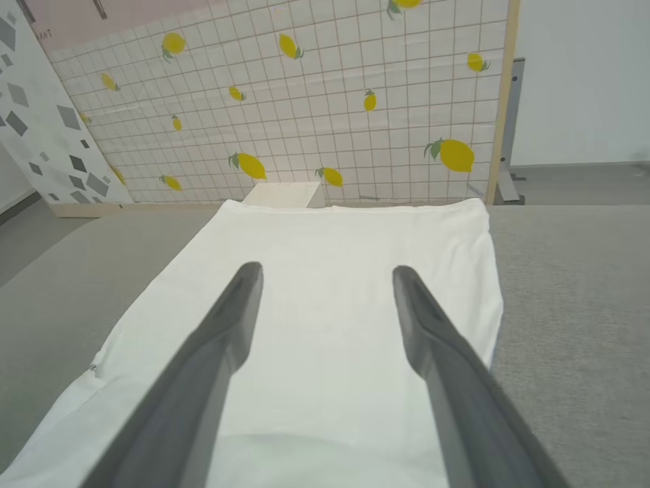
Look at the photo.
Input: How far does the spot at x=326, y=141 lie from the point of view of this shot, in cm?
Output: about 91 centimetres
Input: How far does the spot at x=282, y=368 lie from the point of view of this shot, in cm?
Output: about 26 centimetres
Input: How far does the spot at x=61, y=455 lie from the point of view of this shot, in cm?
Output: about 24 centimetres
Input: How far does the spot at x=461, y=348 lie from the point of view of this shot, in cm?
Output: about 8 centimetres
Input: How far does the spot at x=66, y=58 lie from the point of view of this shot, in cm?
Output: about 95 centimetres
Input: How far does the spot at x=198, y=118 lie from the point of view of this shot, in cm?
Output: about 98 centimetres
